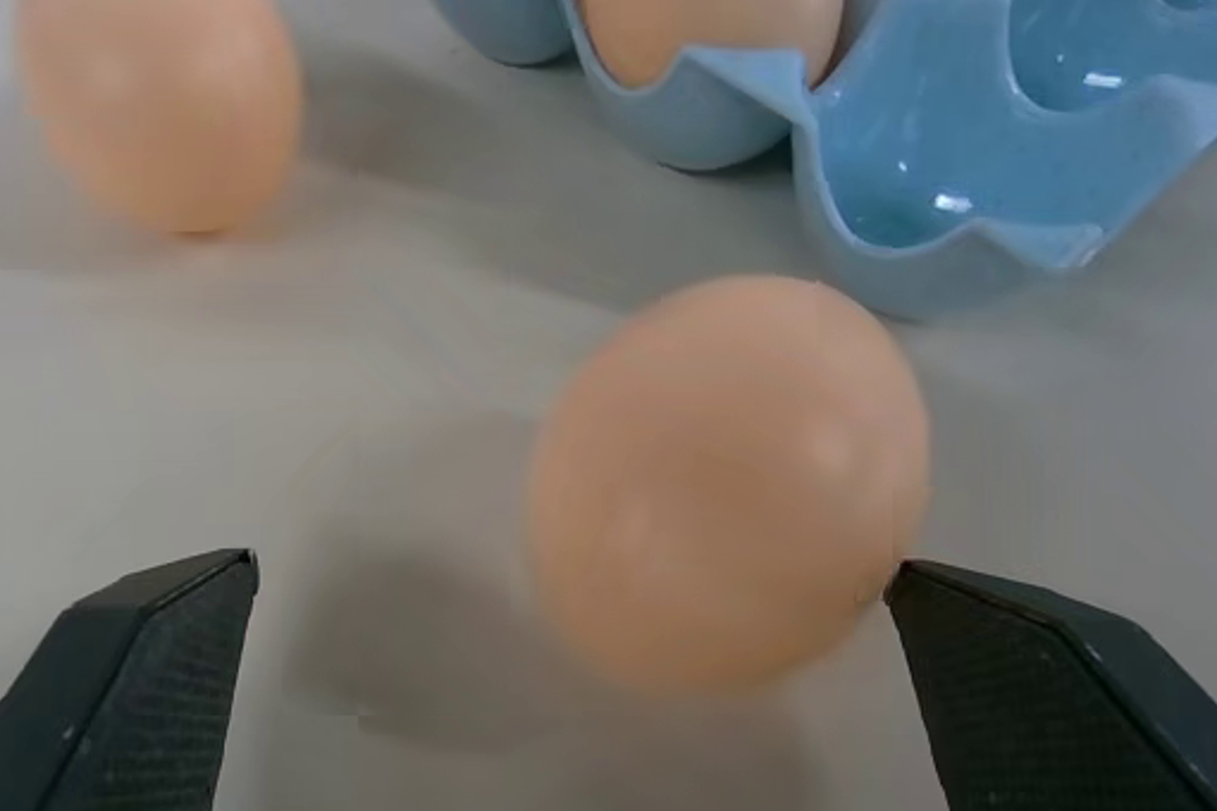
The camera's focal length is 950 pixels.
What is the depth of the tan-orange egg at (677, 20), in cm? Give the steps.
Actual span ≈ 3.9 cm
Edge pixels: (585, 20), (841, 20)
Apparent span = 841 − 585 = 256 px
Distance = focal length × actual span ÷ apparent span = 950 × 3.9 ÷ 256 = 14.5 cm
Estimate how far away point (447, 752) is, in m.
0.105
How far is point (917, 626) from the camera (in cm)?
9.3
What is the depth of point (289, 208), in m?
0.157
